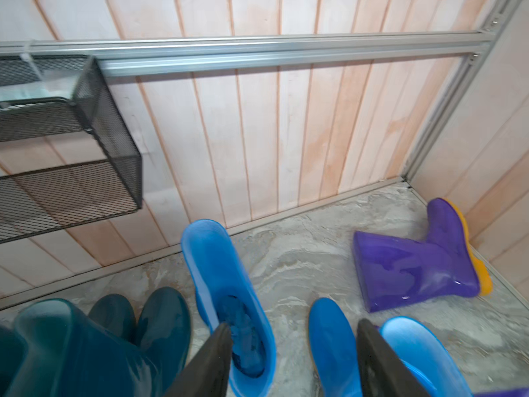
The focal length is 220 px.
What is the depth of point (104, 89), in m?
0.256
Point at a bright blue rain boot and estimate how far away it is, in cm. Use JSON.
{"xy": [331, 336], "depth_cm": 37.9}
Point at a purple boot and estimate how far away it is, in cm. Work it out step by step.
Location: (408, 270)
Opposite edges: (356, 266), (468, 244)
Size in pixels = √((468 - 356)² + (266 - 244)²) = 114 px
Real size ≈ 26.9 cm
Distance = focal length · real size / size in pixels = 220 · 26.9 / 114 = 51.9 cm
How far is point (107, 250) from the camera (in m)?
0.462
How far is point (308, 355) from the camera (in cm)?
40.6
